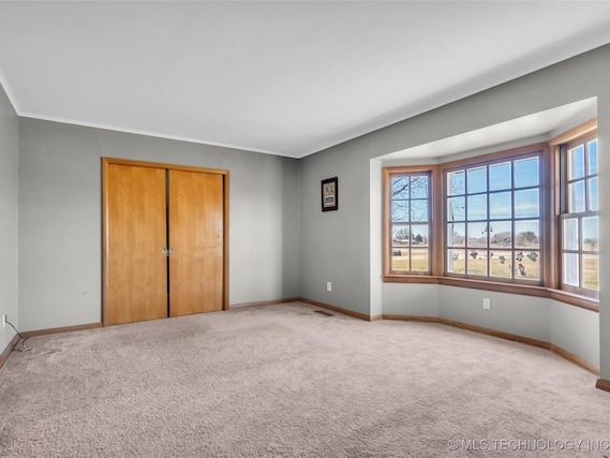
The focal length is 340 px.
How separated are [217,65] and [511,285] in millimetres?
3561

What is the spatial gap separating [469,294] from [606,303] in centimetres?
162

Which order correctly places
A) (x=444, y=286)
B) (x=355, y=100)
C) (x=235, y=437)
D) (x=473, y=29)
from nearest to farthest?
(x=235, y=437)
(x=473, y=29)
(x=355, y=100)
(x=444, y=286)

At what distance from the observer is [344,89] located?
10.5 feet

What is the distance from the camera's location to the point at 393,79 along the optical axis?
3.02 meters

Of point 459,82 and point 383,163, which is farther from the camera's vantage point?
point 383,163

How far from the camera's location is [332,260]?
5.15 m

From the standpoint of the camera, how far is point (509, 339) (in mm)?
3621

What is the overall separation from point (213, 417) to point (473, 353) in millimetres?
2399

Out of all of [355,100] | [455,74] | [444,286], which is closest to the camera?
[455,74]

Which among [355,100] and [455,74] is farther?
[355,100]

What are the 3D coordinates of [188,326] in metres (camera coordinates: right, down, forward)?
(-1.43, 1.20, 4.22)

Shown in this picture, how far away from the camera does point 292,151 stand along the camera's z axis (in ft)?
18.2

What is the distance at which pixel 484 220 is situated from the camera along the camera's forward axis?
403 cm

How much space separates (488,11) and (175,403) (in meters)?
3.18

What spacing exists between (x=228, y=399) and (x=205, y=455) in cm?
59

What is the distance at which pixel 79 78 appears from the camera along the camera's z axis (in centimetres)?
295

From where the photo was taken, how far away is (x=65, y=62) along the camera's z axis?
267 cm

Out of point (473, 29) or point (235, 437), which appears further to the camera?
point (473, 29)

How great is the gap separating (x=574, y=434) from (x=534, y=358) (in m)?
1.27

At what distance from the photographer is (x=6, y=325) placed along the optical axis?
3.22 m

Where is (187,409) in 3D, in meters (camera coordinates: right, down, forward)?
(-0.76, 1.17, 2.22)

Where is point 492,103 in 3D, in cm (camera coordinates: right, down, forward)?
(171, -114, 317)
